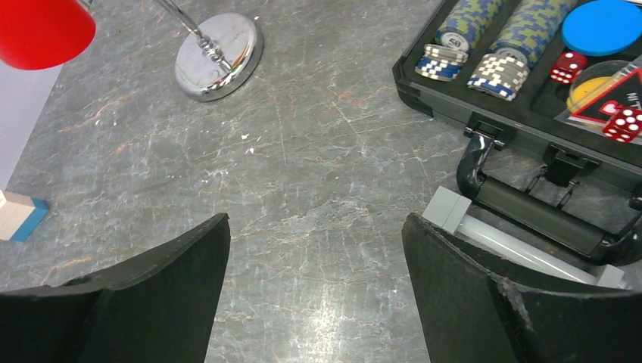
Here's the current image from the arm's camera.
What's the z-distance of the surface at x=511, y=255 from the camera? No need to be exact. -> about 0.26 m
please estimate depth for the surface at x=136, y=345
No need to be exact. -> about 0.07 m
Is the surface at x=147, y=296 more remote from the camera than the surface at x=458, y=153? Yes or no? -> no
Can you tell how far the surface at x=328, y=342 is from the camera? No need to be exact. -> about 0.30 m
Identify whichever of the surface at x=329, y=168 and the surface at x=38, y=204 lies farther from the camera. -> the surface at x=38, y=204
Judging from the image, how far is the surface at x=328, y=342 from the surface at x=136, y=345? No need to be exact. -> about 0.26 m
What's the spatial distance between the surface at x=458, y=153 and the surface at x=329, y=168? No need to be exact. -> about 0.13 m
